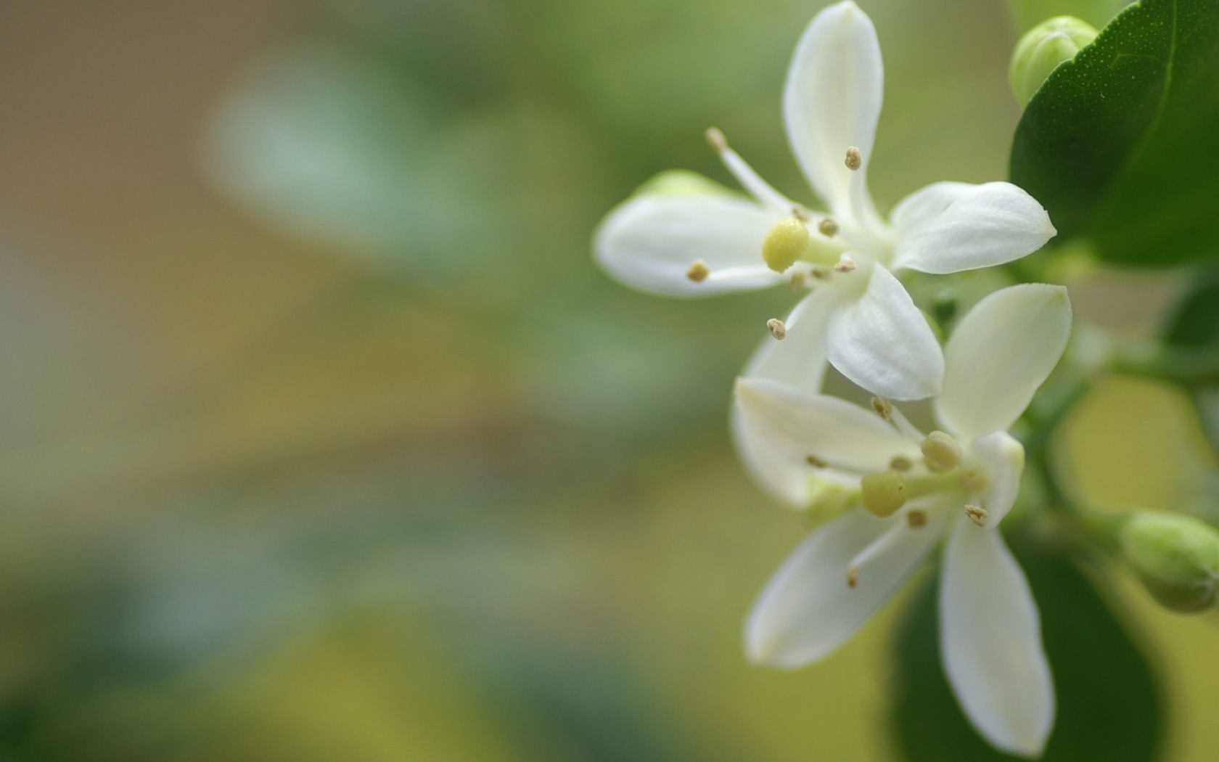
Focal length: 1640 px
Lengthwise, the white petal near (994,641) comes in at around 13 mm.
The real width of the white petal near (994,641) is roughly 5 mm.
The depth at the white flower near (919,514) is 90 mm.
